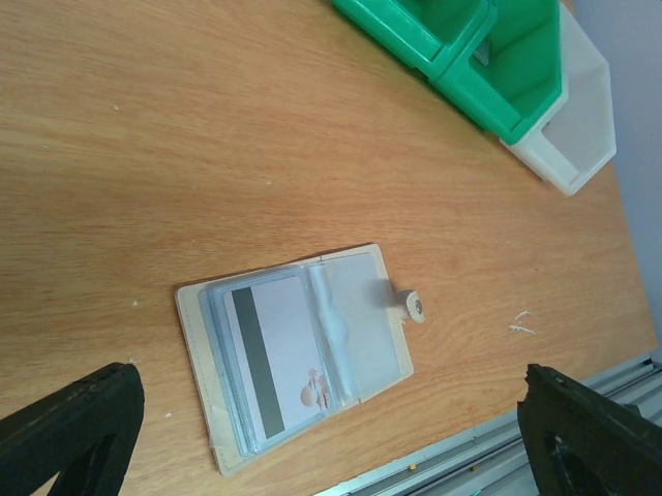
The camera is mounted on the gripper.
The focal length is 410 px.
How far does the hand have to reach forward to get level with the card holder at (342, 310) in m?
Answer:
0.160 meters
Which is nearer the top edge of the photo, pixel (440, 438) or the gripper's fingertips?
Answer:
the gripper's fingertips
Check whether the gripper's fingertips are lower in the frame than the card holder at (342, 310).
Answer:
yes
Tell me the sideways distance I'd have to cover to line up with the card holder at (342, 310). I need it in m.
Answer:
0.007 meters to the right
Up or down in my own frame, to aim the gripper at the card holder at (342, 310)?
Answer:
down
